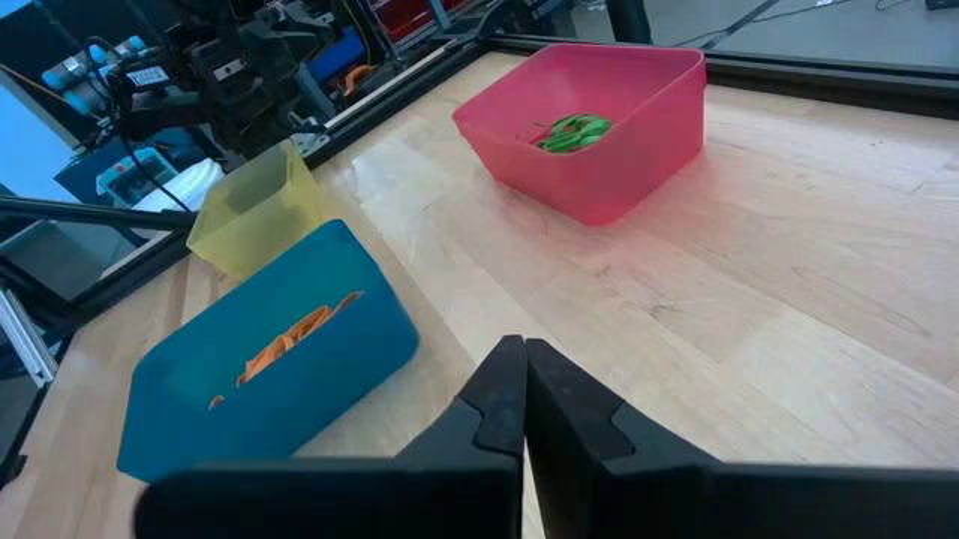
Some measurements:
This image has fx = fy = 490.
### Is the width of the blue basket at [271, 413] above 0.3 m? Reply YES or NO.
NO

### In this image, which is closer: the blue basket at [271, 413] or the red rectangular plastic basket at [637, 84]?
The blue basket

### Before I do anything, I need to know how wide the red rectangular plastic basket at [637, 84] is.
0.165 m

